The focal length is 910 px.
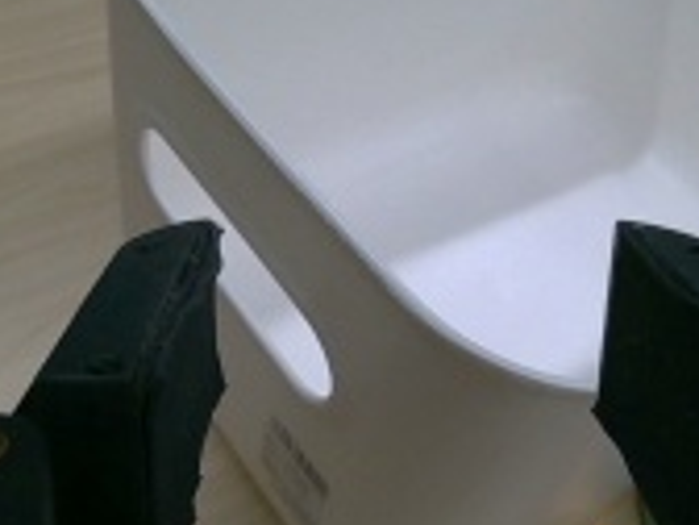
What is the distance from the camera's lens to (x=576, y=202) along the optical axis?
0.393 m

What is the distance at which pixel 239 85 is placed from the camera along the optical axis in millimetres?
306

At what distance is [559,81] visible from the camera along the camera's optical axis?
415 millimetres

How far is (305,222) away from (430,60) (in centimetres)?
21.0

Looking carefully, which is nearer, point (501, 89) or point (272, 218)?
point (272, 218)

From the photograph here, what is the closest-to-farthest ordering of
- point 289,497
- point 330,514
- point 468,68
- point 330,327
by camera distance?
1. point 330,327
2. point 330,514
3. point 289,497
4. point 468,68

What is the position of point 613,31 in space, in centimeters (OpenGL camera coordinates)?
(11.5, 10.1, -39.4)

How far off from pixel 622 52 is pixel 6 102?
0.875ft

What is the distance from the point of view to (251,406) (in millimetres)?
249

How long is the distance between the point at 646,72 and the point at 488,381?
0.287 meters

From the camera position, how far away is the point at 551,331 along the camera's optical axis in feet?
1.134

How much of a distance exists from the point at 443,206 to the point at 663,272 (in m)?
0.286

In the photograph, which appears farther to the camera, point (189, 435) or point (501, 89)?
point (501, 89)

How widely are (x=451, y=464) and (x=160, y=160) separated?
0.116 meters

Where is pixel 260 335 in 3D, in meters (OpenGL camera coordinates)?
(-0.022, -0.018, -0.223)

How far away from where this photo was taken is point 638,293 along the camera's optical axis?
0.310 feet

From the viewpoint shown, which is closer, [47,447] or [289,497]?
[47,447]

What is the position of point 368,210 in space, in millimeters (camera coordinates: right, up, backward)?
(7, 21, -366)

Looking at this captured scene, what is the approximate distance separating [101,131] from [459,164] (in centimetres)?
15.3

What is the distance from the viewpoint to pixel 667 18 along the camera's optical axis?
0.385m

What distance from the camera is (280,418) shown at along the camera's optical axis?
0.765ft

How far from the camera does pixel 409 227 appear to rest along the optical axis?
365 millimetres

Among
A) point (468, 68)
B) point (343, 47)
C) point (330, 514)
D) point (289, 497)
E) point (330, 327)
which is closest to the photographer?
point (330, 327)
